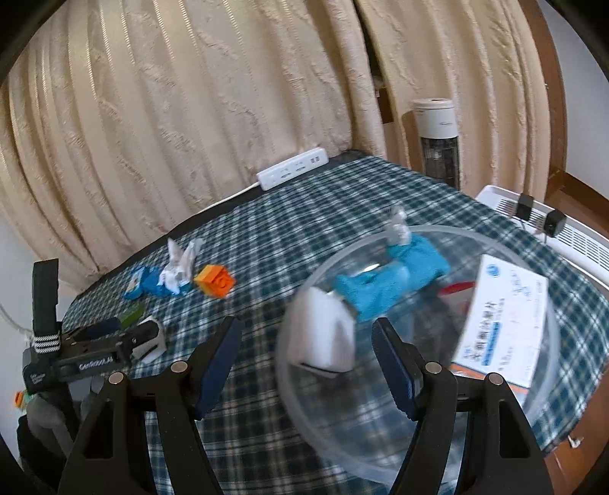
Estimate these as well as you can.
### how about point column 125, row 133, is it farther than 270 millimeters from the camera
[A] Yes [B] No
A

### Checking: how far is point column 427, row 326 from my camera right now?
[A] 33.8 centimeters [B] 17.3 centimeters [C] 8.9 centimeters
B

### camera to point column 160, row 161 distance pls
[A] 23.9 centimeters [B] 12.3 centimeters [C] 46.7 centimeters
C

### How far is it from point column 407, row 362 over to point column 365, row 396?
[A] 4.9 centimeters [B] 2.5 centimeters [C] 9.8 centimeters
C

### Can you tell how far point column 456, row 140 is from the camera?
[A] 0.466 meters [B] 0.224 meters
A

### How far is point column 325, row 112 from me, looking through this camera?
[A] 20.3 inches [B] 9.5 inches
A

